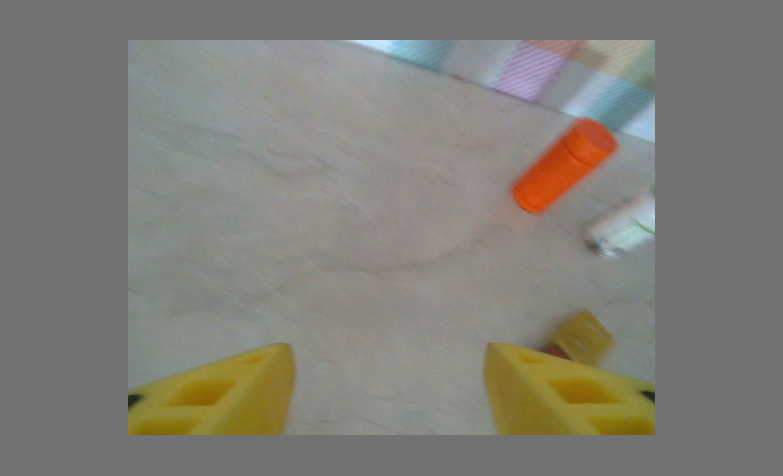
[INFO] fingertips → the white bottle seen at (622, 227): 37.8 cm
